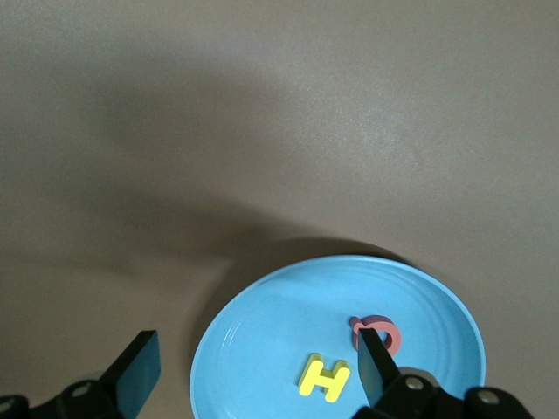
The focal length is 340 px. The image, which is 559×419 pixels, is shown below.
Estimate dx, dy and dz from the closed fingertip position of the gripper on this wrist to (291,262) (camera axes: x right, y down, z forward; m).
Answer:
(0.017, -0.026, 0.059)

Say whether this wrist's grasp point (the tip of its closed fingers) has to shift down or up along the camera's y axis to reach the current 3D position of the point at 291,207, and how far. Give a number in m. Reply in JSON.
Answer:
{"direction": "up", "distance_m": 0.062}

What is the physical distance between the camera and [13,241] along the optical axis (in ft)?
0.691

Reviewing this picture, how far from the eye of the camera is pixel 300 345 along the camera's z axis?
23.6 centimetres

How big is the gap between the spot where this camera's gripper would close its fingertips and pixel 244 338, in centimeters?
7.4

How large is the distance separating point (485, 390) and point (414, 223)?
0.435ft

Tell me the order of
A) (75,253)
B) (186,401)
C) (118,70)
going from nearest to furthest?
(118,70) < (75,253) < (186,401)

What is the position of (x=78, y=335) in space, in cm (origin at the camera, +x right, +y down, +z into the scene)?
(-14.1, 8.6, 23.2)

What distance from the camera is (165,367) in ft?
0.793

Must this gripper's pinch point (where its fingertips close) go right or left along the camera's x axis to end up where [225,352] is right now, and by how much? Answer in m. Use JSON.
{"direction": "left", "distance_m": 0.027}

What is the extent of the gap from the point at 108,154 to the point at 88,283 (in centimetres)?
8.8

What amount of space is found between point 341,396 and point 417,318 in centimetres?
8.3

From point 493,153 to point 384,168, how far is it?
0.225ft

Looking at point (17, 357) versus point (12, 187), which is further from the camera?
point (17, 357)

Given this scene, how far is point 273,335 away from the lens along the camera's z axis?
233 millimetres

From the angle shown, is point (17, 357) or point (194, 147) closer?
point (194, 147)

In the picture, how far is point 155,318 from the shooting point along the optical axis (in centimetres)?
23.0

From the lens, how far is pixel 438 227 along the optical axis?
0.221 meters

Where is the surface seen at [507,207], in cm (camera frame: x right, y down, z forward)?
(14.8, -0.2, 21.9)

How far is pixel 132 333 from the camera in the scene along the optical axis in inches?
9.17

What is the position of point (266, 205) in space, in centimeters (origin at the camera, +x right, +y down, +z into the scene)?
(-0.9, -0.3, 21.2)

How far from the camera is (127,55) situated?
0.184 meters

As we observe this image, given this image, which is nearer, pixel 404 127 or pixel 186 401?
pixel 404 127

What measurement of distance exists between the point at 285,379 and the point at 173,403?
0.087 meters

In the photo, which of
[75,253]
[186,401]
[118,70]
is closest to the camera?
[118,70]

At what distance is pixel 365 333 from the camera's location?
0.141 meters

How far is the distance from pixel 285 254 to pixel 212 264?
0.048 metres
